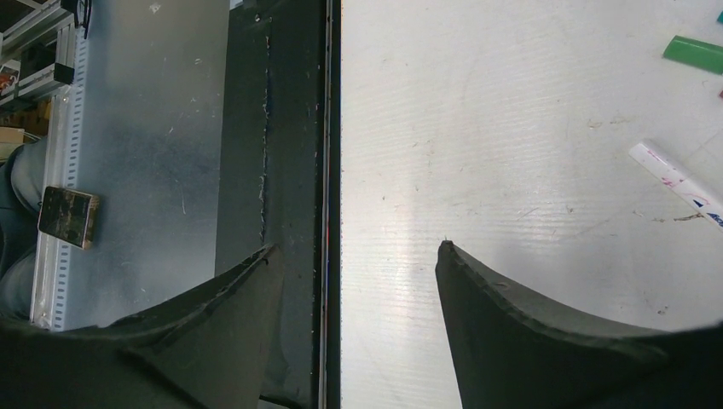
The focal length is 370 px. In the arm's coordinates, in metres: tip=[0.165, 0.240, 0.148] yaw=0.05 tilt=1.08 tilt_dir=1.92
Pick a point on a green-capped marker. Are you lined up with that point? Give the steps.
Green-capped marker: pixel (689, 51)
Going straight down, the gripper lands at: (453, 252)
Offset right in the image ≈ 0.141 m
Offset up in the image ≈ 0.111 m
Image right, in the arm's axes = (cos(yaw), sin(yaw)) = (cos(0.05), sin(0.05)) = (0.999, 0.050)
Image up, in the arm's axes = (-sin(yaw), cos(yaw)) = (-0.050, 0.999)
Move = offset right × image right + offset up × image up = 0.141 × (0.999, 0.050) + 0.111 × (-0.050, 0.999) = (0.135, 0.118) m
Target = tip + move = (0.165, 0.240) + (0.135, 0.118) = (0.300, 0.358) m
Distance to move = √(0.135² + 0.118²) = 0.179 m
Lined up (within 0.02 m)? 0.179 ≥ 0.02, so no
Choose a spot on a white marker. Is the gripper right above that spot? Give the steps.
White marker: pixel (651, 157)
Going straight down, the gripper lands at: (453, 252)
Offset right in the image ≈ 0.121 m
Offset up in the image ≈ 0.055 m
Image right, in the arm's axes = (cos(yaw), sin(yaw)) = (cos(0.05), sin(0.05)) = (0.999, 0.050)
Image up, in the arm's axes = (-sin(yaw), cos(yaw)) = (-0.050, 0.999)
Move = offset right × image right + offset up × image up = 0.121 × (0.999, 0.050) + 0.055 × (-0.050, 0.999) = (0.118, 0.061) m
Target = tip + move = (0.165, 0.240) + (0.118, 0.061) = (0.283, 0.301) m
Distance to move = √(0.118² + 0.061²) = 0.133 m
Lined up (within 0.02 m)? 0.133 ≥ 0.02, so no
